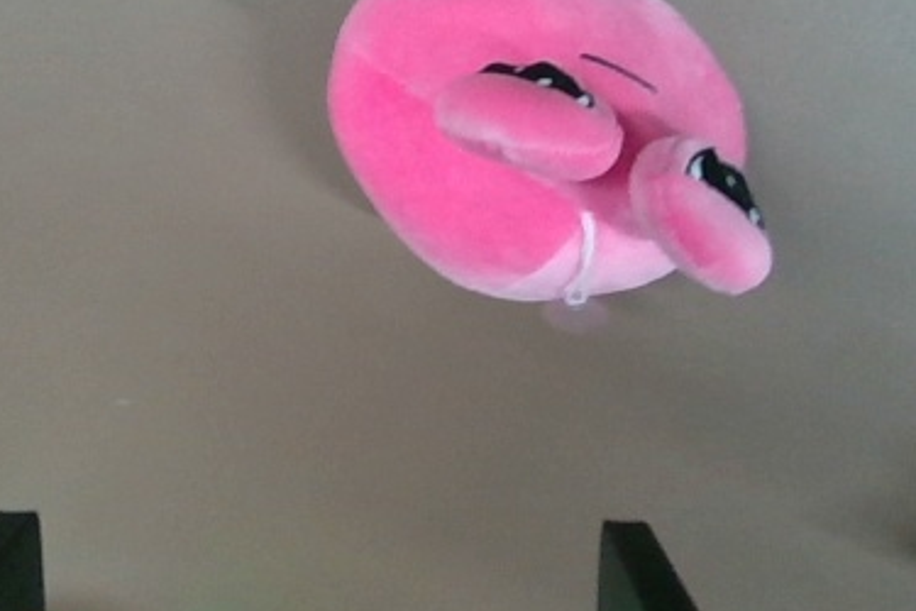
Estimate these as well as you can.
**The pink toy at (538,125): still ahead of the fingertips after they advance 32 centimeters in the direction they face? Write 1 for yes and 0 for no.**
0

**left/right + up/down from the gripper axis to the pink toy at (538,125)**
2.4 inches to the right and 3.1 inches up

